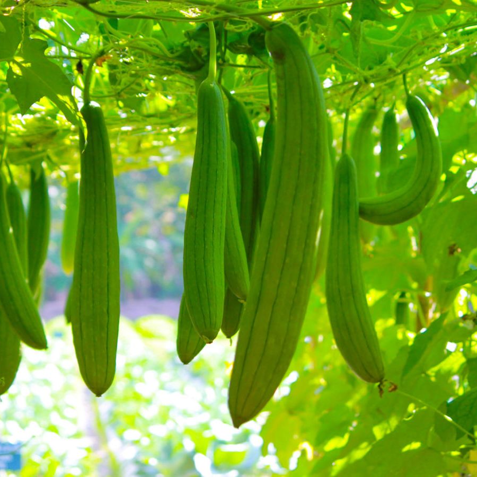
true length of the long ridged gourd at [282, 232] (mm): 374
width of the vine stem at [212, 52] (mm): 9
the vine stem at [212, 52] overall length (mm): 65
